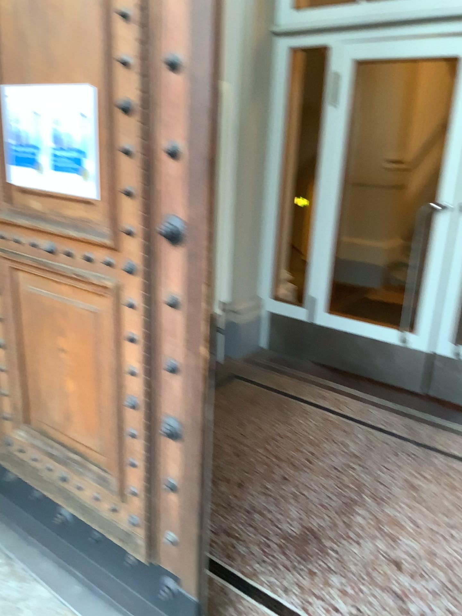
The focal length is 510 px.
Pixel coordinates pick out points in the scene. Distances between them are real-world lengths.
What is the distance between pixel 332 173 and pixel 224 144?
763 mm

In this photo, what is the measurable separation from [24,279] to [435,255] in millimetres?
2434

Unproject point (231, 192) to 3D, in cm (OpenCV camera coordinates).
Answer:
(1, -76, 356)

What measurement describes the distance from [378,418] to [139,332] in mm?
2089

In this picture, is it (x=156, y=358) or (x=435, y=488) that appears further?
(x=435, y=488)

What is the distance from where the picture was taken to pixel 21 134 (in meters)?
1.61

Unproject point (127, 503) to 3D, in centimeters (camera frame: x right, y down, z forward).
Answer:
(-33, 66, 166)

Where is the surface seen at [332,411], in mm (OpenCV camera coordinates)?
(627, 678, 3143)

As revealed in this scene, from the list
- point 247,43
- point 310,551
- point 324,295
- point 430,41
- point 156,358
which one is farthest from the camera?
point 324,295

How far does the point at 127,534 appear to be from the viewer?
167 cm

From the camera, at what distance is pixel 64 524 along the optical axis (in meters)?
1.95

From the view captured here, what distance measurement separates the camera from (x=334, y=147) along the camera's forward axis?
343cm

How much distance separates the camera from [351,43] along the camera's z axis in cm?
318

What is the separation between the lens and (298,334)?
12.7ft

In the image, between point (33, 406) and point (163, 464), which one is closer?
point (163, 464)

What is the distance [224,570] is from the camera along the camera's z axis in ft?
6.34

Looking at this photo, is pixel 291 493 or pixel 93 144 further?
pixel 291 493

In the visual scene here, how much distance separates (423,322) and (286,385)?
3.23 feet

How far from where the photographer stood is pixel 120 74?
50.3 inches

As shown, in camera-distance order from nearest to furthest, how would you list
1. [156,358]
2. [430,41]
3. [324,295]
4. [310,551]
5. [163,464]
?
[156,358] → [163,464] → [310,551] → [430,41] → [324,295]

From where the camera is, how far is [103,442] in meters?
1.71

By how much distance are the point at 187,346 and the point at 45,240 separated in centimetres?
65

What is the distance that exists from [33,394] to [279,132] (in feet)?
8.47
